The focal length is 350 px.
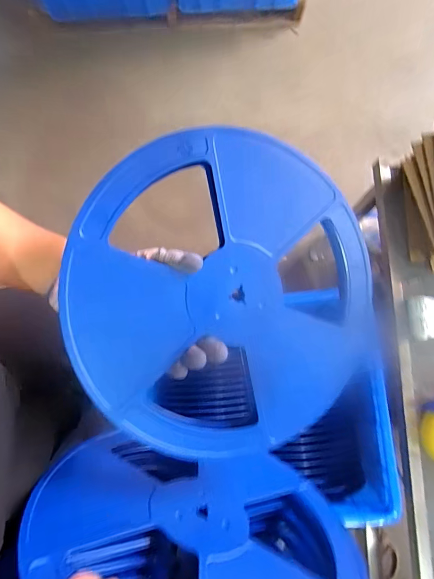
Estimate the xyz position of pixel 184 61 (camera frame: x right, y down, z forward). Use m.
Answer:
(-0.151, -1.049, 1.609)

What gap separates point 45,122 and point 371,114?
1501 millimetres

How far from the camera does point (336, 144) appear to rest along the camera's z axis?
69.54 inches

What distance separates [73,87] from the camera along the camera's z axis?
1.582m

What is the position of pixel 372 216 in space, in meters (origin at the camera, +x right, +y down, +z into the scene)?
(0.513, -0.240, 1.149)

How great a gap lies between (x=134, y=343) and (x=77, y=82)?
1687 millimetres

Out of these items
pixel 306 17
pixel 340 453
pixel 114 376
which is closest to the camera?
pixel 114 376

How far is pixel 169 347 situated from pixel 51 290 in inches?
5.13

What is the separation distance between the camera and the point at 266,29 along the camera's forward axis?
145.4 cm

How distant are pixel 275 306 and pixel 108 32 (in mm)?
1673

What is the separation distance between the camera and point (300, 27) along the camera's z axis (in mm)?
1457

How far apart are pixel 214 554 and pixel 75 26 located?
1.864 m

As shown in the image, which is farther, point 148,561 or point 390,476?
point 390,476

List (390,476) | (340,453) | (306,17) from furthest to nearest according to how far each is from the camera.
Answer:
(306,17) → (340,453) → (390,476)

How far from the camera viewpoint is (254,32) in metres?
1.470

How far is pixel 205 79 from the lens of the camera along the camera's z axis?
1657mm

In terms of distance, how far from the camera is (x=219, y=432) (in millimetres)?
348

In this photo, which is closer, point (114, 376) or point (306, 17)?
point (114, 376)

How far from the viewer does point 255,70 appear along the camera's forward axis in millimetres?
1610

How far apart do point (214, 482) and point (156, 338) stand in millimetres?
200

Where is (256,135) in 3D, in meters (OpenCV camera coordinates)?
(0.039, -0.152, 0.346)

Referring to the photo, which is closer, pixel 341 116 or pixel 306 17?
pixel 306 17

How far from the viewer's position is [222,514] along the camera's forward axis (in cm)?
36.3
